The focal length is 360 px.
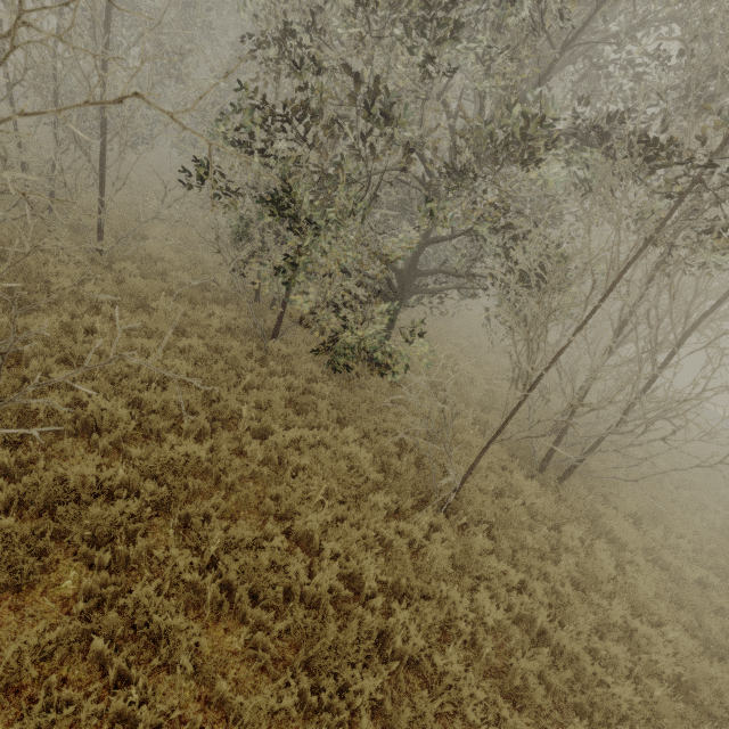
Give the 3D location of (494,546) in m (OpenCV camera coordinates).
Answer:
(2.35, 3.28, 6.57)

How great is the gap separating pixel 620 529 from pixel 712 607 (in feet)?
5.83

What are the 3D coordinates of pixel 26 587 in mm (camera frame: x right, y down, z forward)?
(-3438, 2267, 3711)

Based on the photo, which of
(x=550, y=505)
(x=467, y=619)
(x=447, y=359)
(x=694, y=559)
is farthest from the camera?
(x=447, y=359)

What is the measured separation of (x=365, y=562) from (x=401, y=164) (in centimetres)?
604

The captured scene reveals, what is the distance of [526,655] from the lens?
187 inches

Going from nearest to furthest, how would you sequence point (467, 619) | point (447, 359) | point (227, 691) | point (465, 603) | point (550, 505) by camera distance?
point (227, 691)
point (467, 619)
point (465, 603)
point (550, 505)
point (447, 359)

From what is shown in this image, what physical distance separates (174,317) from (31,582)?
5.67m

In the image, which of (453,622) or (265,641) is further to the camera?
(453,622)

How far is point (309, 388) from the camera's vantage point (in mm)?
8477

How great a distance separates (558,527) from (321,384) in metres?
6.25

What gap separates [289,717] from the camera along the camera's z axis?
367 cm

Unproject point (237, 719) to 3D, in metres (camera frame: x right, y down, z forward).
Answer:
(-1.21, 3.38, 3.47)

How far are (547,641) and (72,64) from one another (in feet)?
53.0

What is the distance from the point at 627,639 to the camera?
601 cm

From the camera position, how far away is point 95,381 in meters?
5.84

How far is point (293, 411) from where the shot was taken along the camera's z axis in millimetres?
7668

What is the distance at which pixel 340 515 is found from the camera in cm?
534

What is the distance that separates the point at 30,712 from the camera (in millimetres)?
2934

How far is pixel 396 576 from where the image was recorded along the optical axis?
5211 millimetres

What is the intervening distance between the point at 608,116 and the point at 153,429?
842 cm

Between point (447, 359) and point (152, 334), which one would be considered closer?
point (152, 334)

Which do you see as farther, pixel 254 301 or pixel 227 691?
pixel 254 301
